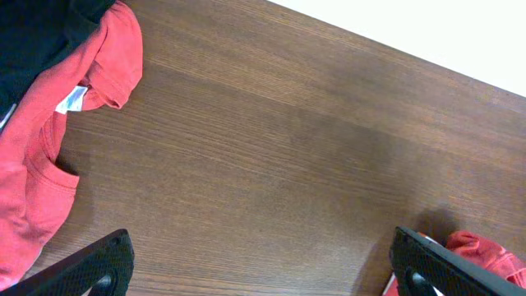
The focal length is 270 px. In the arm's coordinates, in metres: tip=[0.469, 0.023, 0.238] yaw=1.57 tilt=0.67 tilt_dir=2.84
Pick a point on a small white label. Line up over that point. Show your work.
Small white label: at (73, 100)
Going straight down, the gripper lands at: (217, 209)
Offset right in the picture: about -0.169 m
Offset up in the picture: about 0.122 m
Picture right, in the arm's axes = (cos(yaw), sin(yaw)) = (cos(1.57), sin(1.57)) = (0.001, 1.000)
Picture up, in the arm's axes = (-sin(yaw), cos(yaw)) = (-1.000, 0.001)
Move = offset right * picture right + offset up * picture up = -0.169 * (0.001, 1.000) + 0.122 * (-1.000, 0.001) = (-0.122, -0.169) m
Goal = tip + move = (0.469, 0.023) + (-0.122, -0.169) = (0.347, -0.146) m
Distance to move = sqrt((-0.122)^2 + (-0.169)^2) = 0.208 m
Lined up to begin with (within 0.02 m)? 0.208 >= 0.02, so no
